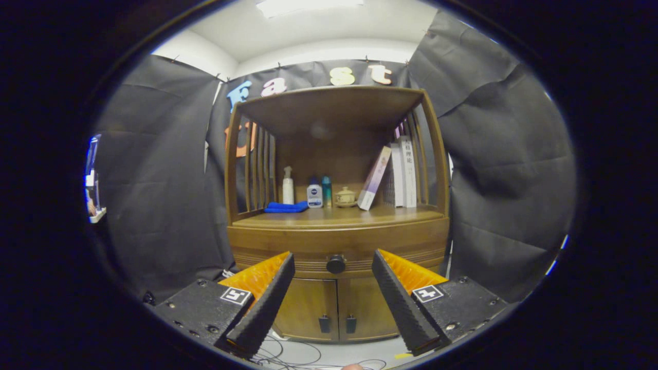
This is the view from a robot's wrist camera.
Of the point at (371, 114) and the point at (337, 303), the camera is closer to the point at (337, 303).
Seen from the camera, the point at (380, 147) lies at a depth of 0.68 m.
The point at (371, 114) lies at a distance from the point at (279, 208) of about 0.50 m.
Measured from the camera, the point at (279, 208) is 0.55 m away.
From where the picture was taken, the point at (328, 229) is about 0.34 m away.
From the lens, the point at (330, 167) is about 0.69 m away.
